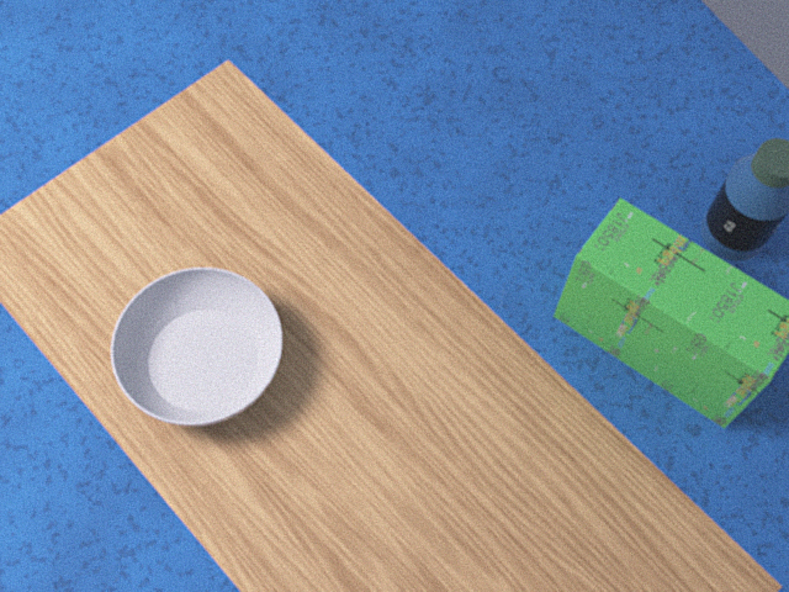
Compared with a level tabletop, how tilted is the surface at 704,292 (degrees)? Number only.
0
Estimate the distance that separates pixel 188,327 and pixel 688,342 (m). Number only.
0.330
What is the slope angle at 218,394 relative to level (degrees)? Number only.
0
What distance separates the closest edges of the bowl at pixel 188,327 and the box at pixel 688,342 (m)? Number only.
0.187
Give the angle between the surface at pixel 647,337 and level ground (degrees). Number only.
90
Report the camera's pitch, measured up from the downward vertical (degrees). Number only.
26
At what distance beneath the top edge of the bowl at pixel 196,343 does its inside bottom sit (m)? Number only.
0.028
